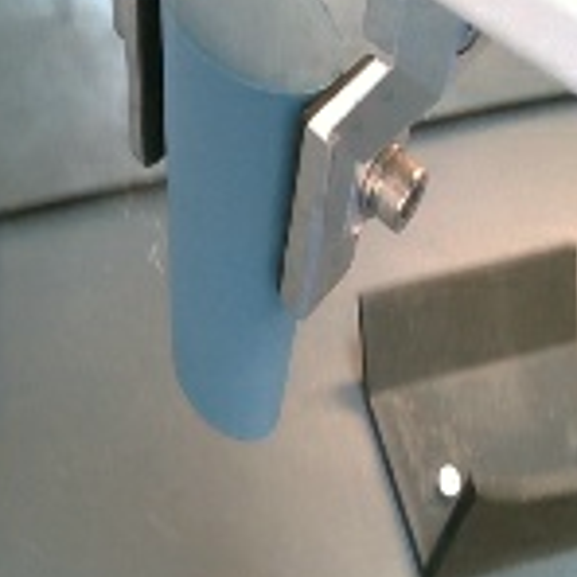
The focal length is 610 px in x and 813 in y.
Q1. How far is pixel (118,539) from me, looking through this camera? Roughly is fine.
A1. 28 cm.

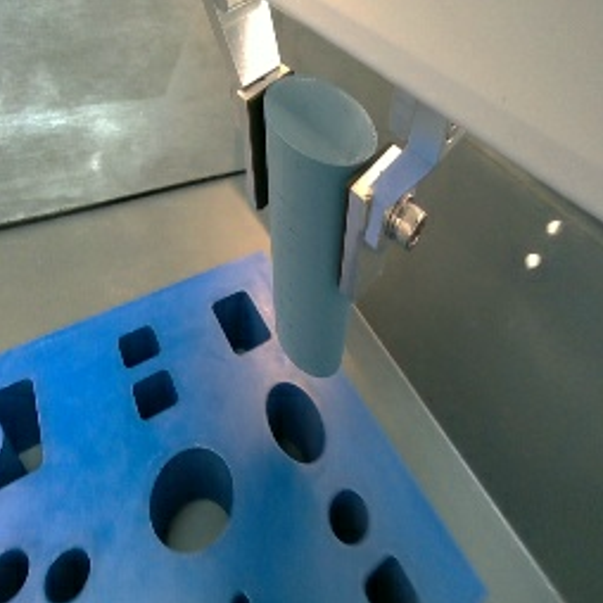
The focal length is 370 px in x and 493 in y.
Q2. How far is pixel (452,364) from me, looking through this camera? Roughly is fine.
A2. 29 cm.

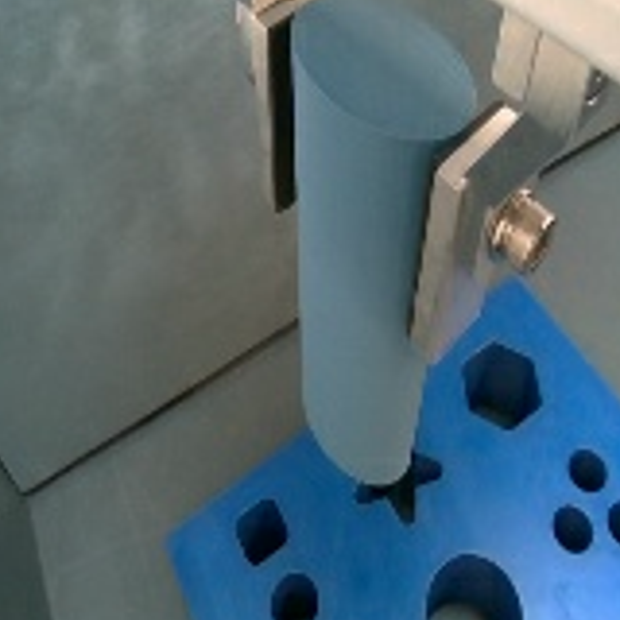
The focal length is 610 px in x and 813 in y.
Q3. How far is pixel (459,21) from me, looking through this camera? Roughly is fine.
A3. 43 cm.

